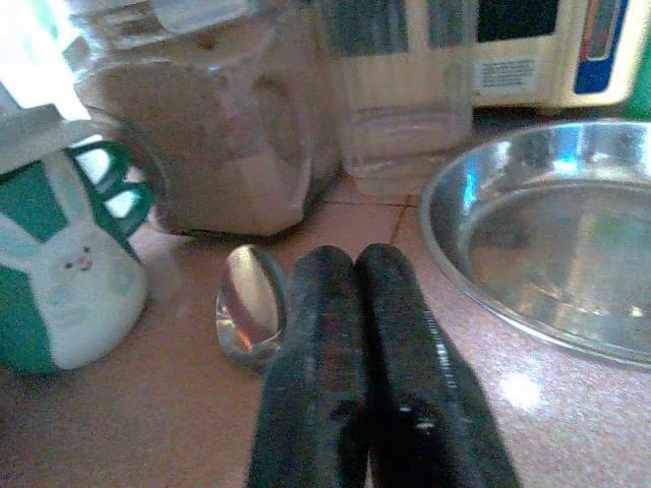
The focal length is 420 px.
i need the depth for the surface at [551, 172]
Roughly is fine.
22 cm

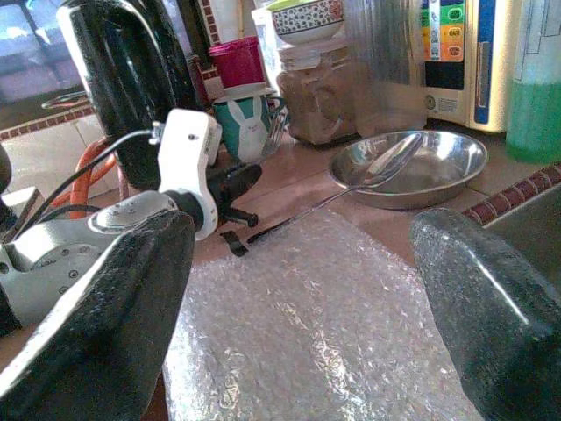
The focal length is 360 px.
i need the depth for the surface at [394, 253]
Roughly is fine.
29 cm

